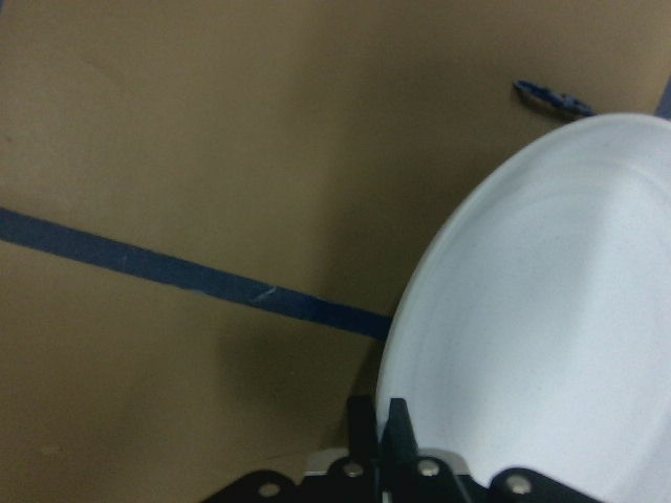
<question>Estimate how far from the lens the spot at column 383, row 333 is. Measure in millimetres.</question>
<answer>about 192 mm</answer>
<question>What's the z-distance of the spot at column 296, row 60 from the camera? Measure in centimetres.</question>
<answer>about 16 cm</answer>
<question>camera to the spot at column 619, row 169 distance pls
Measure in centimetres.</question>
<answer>about 19 cm</answer>
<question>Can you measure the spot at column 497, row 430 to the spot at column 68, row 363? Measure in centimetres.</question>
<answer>about 17 cm</answer>
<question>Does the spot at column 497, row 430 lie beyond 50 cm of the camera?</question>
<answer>no</answer>
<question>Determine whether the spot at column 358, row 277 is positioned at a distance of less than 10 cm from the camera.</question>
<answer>no</answer>
